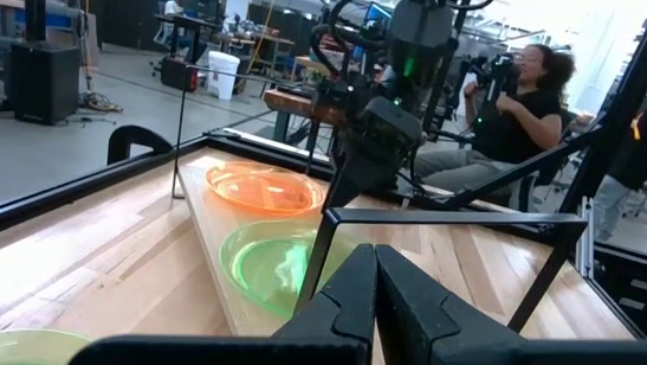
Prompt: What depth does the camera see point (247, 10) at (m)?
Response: 4.670

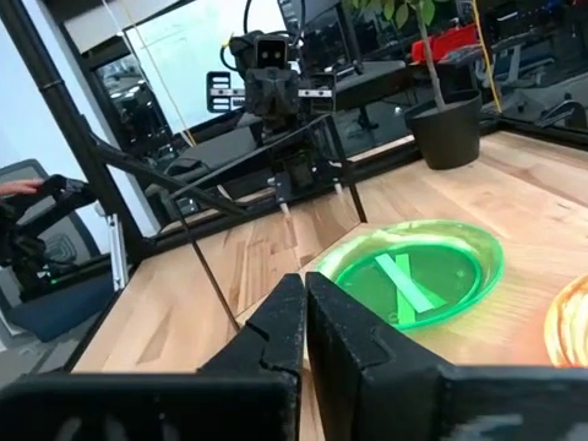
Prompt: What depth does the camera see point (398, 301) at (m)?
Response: 0.325

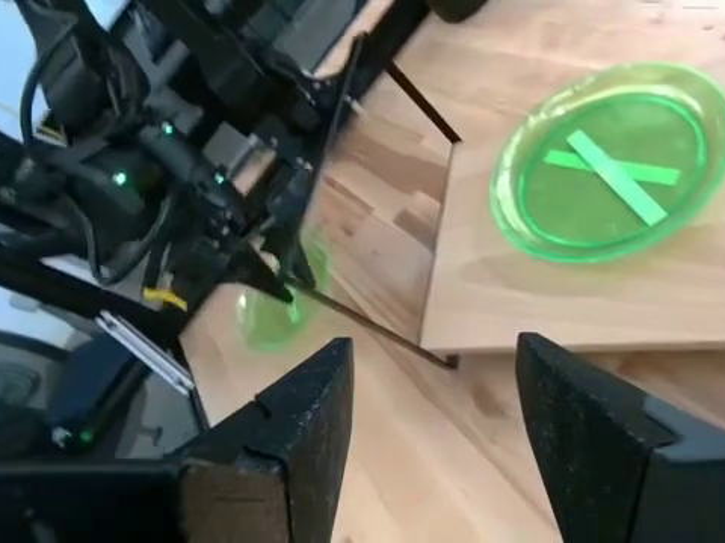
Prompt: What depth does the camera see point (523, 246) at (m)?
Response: 0.337

